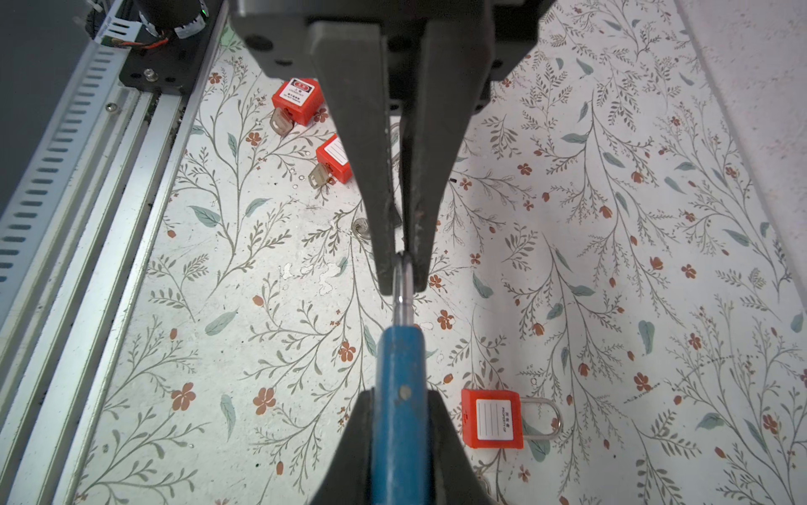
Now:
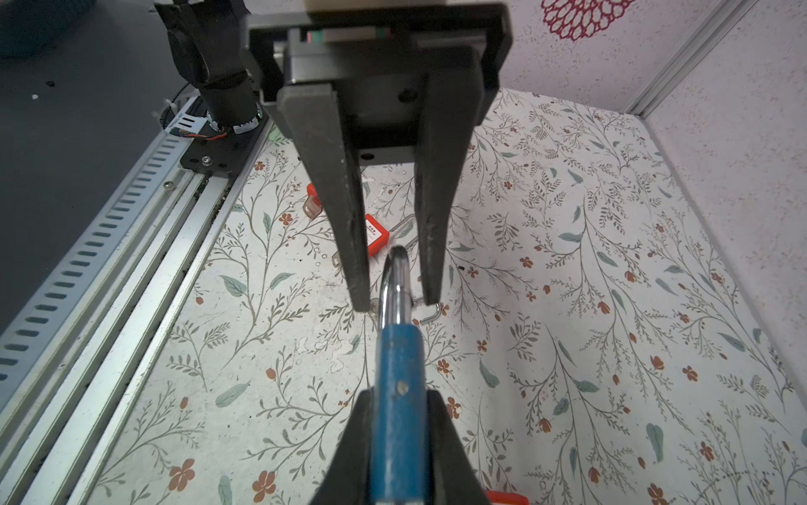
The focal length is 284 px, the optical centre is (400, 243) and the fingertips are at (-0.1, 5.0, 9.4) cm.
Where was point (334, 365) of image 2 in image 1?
[322, 288]
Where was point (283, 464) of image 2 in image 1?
[281, 381]
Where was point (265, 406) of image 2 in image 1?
[256, 331]
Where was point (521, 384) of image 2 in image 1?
[515, 292]
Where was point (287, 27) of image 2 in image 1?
out of view
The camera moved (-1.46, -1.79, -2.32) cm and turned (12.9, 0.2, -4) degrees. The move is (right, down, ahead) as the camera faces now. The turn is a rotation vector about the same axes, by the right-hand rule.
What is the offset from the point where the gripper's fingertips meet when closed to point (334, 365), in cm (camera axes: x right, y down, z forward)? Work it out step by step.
Match in image 1: (322, 288)
Lens distortion: small
With the camera's turn undone = (322, 288) rotated by (-12.9, -0.2, 4) degrees = (311, 351)
Shift in x = 311 - 334 = -23 px
Pixels from centre = 311 - 400 = -89 px
Depth = (focal length * move right - pixels from centre * move ahead) / shift = (284 * (-1.46) - (-89) * (-2.32)) / (-23) = (-414.64 - 206.48) / (-23) = -621.12 / (-23) = 27.0 cm
Right of the camera: about -6.3 cm
Down from the camera: about 10.9 cm
From the fingertips = (right, down, depth) - fingertips = (-6.3, 10.9, 27.0) - (-0.1, 5.0, 9.4) = (-6.2, 5.9, 17.6) cm
Between the fingers? no
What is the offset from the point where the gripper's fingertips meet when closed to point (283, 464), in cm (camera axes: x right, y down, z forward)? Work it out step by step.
Match in image 1: (281, 381)
Lens distortion: small
With the camera's turn undone = (281, 381) rotated by (-12.9, -0.2, 4) degrees = (249, 461)
Shift in x = 249 - 283 = -34 px
Pixels from centre = 249 - 400 = -151 px
Depth = (focal length * move right - pixels from centre * move ahead) / shift = (284 * (-1.46) - (-151) * (-2.32)) / (-34) = (-414.64 - 350.32) / (-34) = -764.96 / (-34) = 22.5 cm
Right of the camera: about -9.4 cm
Down from the camera: about 16.4 cm
From the fingertips = (right, down, depth) - fingertips = (-9.4, 16.4, 22.5) - (-0.1, 5.0, 9.4) = (-9.3, 11.4, 13.1) cm
Between the fingers? no
